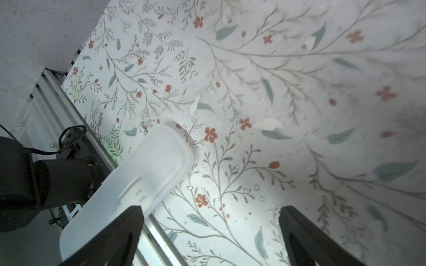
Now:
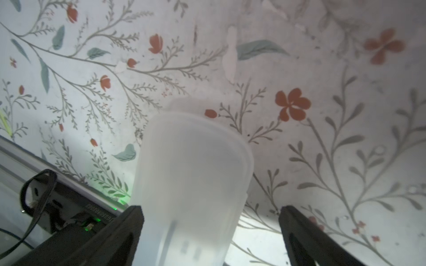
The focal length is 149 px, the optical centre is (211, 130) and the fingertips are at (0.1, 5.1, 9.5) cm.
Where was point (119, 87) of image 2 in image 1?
[144, 99]
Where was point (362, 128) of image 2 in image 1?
[232, 154]
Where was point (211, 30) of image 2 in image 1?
[191, 92]
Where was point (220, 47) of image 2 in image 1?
[191, 100]
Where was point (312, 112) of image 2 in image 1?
[217, 140]
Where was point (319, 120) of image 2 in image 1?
[218, 145]
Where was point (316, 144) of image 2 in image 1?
[215, 156]
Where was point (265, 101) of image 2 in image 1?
[201, 129]
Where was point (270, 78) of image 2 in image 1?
[206, 120]
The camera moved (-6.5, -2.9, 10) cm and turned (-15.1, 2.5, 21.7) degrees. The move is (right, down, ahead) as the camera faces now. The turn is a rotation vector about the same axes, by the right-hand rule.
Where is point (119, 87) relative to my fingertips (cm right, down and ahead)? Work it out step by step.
In image 1: (144, 99)
Lens distortion: small
With the camera's turn undone = (144, 99) rotated by (15.1, -2.5, -21.7) degrees = (116, 87)
Parallax in x = 116 - 119 = -3 px, too small to triangulate
Estimated depth ~ 12.3 cm
Right of the camera ~ -7.5 cm
Down from the camera ~ -3.3 cm
From the fingertips = (right, down, depth) - fingertips = (-7.5, -3.3, 12.3) - (0.1, 5.1, 9.5) = (-7.6, -8.4, 2.8) cm
If I closed now, would that point be between the fingertips? no
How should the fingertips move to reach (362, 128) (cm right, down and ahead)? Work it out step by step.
In image 1: (232, 154)
Lens distortion: small
With the camera's turn undone = (232, 154) rotated by (15.1, -2.5, -21.7) degrees = (225, 107)
Parallax in x = 225 - 362 = -137 px
Pixels from centre = 225 - 211 = 14 px
Depth = (focal length * move right - pixels from centre * move ahead) / parallax = (149 * (-6.5) - 14 * 10) / (-137) = (-968.5 - 140) / (-137) = -1108.5 / (-137) = 8.1 cm
Right of the camera = (x - centre x) * depth / focal length = (362 - 211) * 8.1 / 149 = 8.2 cm
Down from the camera = (y - centre y) * depth / focal length = (128 - 130) * 8.1 / 149 = -0.1 cm
From the fingertips = (right, down, depth) - fingertips = (8.2, -0.1, 8.1) - (0.1, 5.1, 9.5) = (8.1, -5.2, -1.4) cm
If I closed now, would that point be between the fingertips? no
